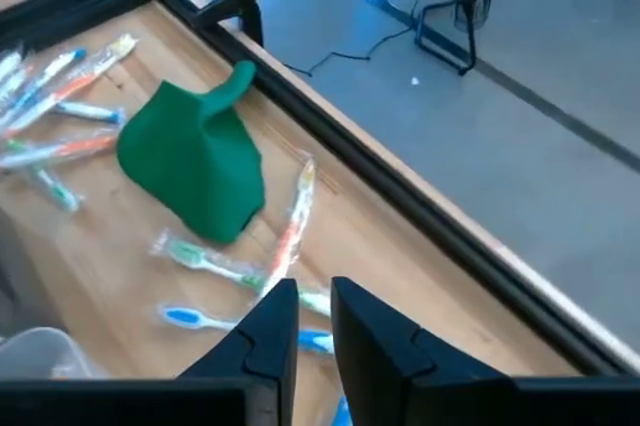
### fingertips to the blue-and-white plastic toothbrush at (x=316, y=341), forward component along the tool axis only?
About 14.4cm, forward only.

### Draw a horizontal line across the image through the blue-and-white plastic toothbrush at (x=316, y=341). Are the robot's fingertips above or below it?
In the image, the robot's fingertips are above the blue-and-white plastic toothbrush at (x=316, y=341).

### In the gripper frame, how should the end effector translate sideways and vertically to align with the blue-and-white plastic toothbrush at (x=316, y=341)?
Go 1.4cm right and 12.4cm down.

